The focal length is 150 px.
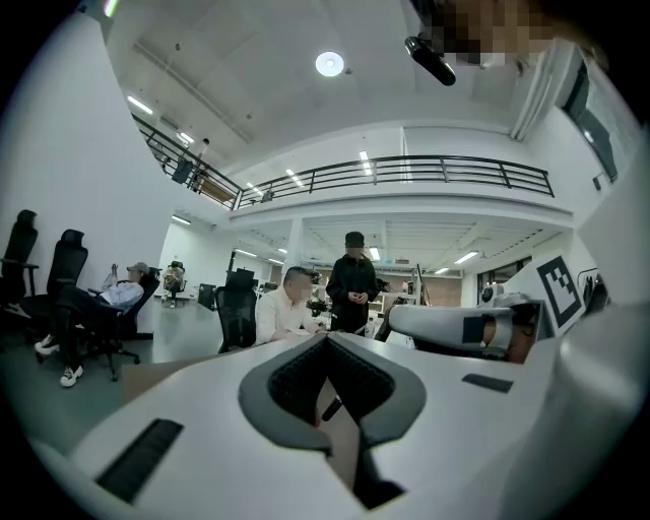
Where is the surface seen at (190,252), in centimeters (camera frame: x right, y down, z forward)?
(-398.2, -20.2, 365.5)

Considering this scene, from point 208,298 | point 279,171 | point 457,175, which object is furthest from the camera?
point 279,171

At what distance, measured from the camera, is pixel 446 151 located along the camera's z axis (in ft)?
7.597

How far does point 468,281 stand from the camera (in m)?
5.145

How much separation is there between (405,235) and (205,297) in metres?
5.977

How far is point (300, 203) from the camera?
2.827 metres

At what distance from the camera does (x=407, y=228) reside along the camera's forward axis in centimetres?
302.9

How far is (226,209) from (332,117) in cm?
391.5

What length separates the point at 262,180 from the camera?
6.648m

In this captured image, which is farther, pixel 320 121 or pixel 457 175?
pixel 320 121

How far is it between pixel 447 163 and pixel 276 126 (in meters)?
5.282

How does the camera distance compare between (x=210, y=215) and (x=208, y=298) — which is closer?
(x=210, y=215)

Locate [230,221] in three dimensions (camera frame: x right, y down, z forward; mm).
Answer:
(-2702, -1056, 3862)

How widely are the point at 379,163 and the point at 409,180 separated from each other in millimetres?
811

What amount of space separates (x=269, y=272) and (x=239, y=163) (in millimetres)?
5196

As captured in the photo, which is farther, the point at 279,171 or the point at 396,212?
the point at 279,171

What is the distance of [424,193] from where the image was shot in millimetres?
2010

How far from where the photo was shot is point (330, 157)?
5.276 meters

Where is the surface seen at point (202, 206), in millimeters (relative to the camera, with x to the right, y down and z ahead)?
(-3172, -1358, 3217)

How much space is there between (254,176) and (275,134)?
283.6 centimetres

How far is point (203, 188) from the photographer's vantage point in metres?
3.272

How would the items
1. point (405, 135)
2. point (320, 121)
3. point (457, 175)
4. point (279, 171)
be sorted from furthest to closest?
1. point (279, 171)
2. point (320, 121)
3. point (405, 135)
4. point (457, 175)

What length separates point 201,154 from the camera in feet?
9.435
